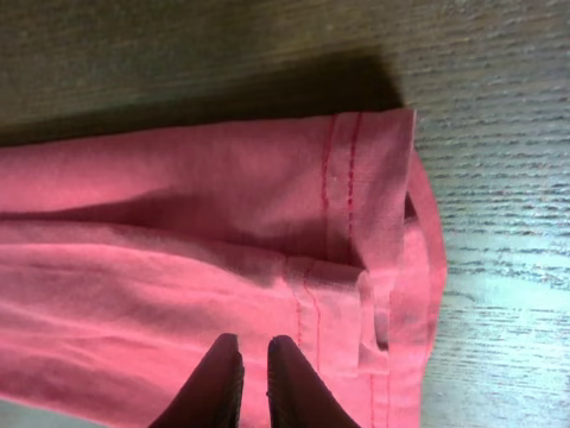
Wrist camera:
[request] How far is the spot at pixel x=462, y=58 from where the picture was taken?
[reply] 9.8 cm
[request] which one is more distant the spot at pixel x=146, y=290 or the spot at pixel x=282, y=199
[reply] the spot at pixel x=146, y=290
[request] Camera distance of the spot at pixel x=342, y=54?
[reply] 10.2 cm
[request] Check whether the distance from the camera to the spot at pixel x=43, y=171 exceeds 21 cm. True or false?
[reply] false
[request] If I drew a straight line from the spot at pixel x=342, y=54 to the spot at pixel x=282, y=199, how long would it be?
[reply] 4.2 cm
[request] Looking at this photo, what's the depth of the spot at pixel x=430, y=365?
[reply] 15.1 cm
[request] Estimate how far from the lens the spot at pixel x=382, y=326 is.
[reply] 13.8 cm
